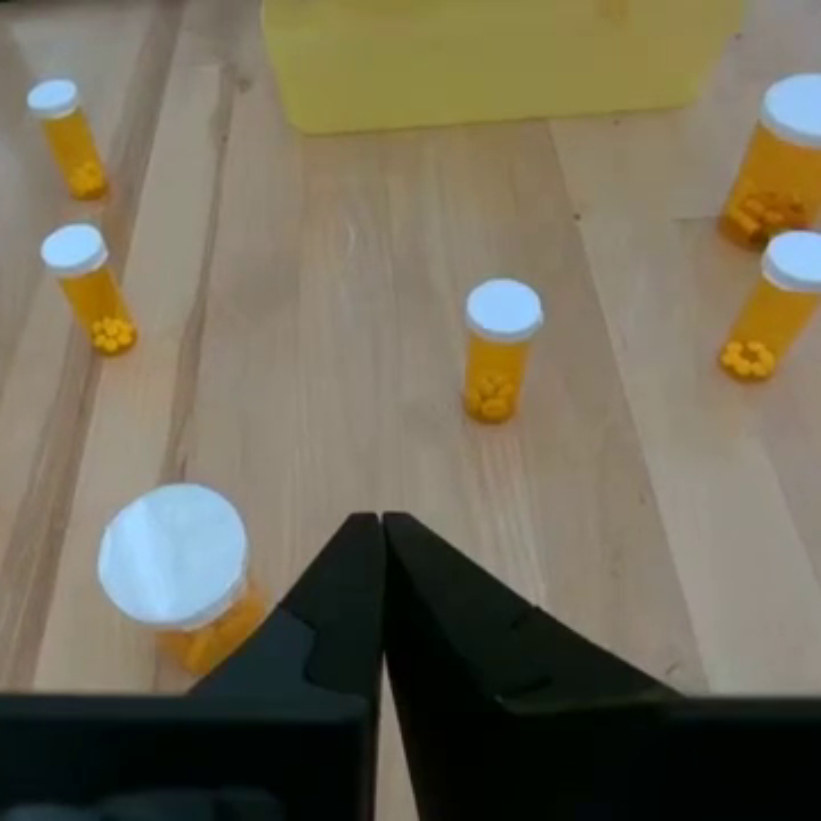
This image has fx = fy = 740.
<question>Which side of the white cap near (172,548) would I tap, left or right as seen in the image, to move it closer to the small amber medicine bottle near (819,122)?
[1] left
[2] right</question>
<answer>1</answer>
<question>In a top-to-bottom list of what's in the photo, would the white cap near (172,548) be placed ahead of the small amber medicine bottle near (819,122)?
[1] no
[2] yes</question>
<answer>1</answer>
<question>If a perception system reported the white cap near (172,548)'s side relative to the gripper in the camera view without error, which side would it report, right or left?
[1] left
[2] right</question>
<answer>1</answer>
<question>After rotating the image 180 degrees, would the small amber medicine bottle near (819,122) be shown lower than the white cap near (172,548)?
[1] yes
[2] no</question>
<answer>1</answer>
